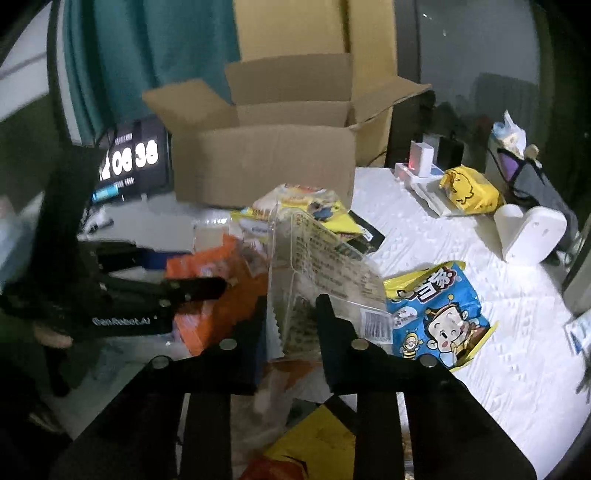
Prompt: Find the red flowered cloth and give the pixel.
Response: I can't spot any red flowered cloth.

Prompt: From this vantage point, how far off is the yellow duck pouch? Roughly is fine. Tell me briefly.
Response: The camera is 0.24 meters from the yellow duck pouch.

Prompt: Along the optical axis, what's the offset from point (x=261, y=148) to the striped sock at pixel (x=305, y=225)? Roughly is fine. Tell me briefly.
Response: There isn't a striped sock in this view.

